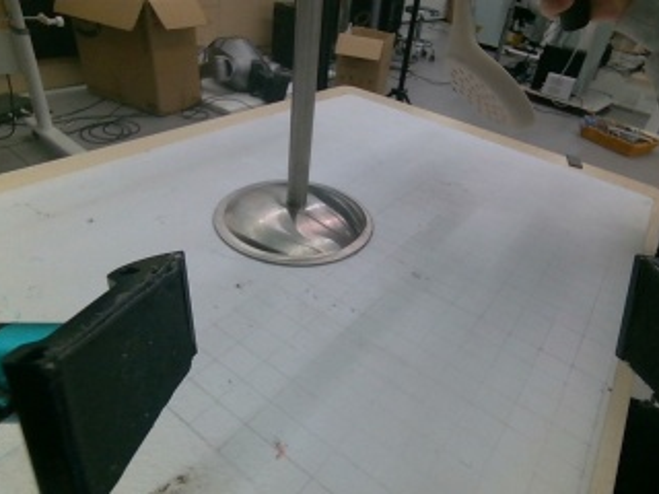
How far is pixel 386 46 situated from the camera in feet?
8.69

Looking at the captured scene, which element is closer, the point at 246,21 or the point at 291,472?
the point at 291,472

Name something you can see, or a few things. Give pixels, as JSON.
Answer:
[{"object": "spoon bowl", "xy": [484, 79]}]

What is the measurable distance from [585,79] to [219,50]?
8.601 ft

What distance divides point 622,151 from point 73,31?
9.982 feet

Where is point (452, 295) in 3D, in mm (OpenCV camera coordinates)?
(102, 40, 364)

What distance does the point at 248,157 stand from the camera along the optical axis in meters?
0.54

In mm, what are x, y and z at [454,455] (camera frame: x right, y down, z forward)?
(70, 117, 245)

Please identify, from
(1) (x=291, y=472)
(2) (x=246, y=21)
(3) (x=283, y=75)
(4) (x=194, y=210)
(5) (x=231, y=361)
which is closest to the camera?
(1) (x=291, y=472)

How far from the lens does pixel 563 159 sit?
0.68m

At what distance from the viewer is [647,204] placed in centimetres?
56.7

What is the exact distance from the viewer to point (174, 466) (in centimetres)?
22.7

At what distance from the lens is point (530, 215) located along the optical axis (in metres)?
0.50

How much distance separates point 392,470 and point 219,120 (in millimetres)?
522

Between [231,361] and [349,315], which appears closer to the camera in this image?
[231,361]

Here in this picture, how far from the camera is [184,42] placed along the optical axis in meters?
2.10

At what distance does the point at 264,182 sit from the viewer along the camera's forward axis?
1.544 ft

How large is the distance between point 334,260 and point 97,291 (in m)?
0.18
